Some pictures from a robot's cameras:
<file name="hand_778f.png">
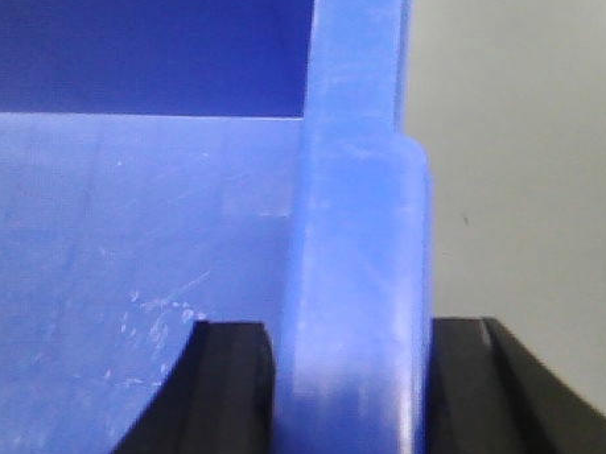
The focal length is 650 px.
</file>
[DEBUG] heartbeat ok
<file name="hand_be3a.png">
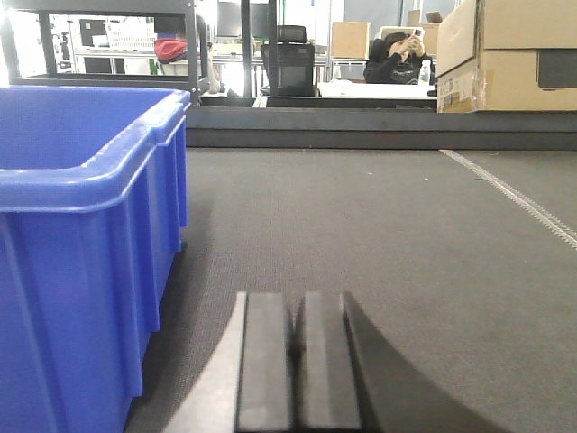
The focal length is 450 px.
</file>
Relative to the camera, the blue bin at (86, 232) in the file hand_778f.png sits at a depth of 28.3 cm.
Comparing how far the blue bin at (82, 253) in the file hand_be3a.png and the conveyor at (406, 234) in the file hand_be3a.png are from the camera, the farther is the conveyor.
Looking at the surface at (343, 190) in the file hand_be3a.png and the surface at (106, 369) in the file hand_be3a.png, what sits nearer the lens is the surface at (106, 369) in the file hand_be3a.png.
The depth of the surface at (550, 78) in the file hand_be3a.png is 93.8 cm.
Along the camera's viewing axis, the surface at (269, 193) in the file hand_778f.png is 28.0 cm out.
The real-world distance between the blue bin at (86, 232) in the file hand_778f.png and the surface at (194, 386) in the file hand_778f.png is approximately 20.4 cm.
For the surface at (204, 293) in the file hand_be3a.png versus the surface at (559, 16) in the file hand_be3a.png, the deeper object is the surface at (559, 16) in the file hand_be3a.png.
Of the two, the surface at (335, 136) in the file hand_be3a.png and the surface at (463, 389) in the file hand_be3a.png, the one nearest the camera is the surface at (463, 389) in the file hand_be3a.png.
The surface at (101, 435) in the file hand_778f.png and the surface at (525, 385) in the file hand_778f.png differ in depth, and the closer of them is the surface at (525, 385) in the file hand_778f.png.
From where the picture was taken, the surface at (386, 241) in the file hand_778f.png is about 10.4 cm away.
